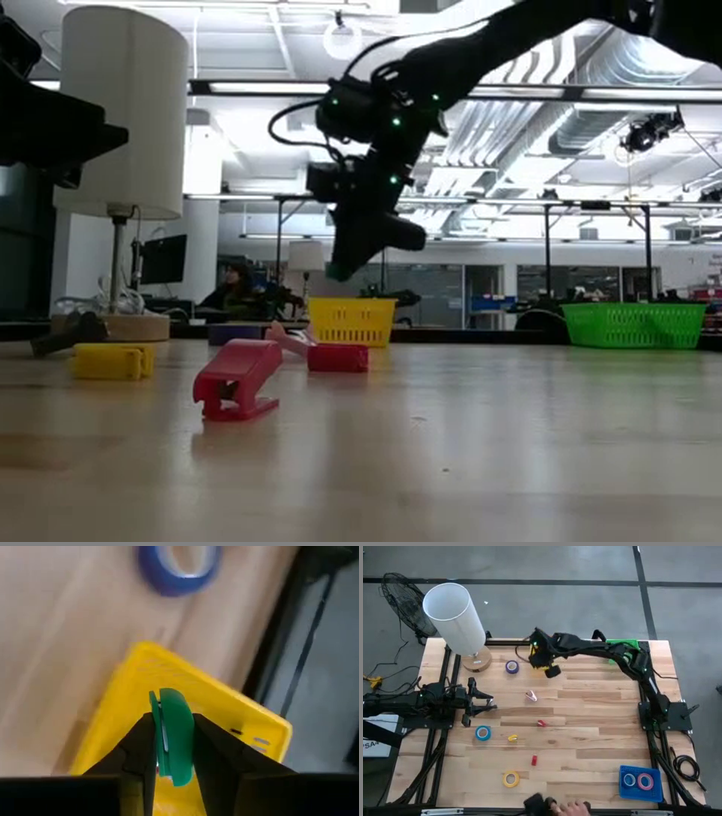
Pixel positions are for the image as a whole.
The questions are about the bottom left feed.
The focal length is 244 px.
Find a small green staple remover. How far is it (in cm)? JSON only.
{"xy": [172, 733], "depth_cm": 9.3}
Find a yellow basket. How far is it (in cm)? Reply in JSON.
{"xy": [134, 695], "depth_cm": 18.6}
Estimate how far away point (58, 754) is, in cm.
16.6
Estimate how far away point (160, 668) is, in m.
0.153
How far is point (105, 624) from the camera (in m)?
0.175
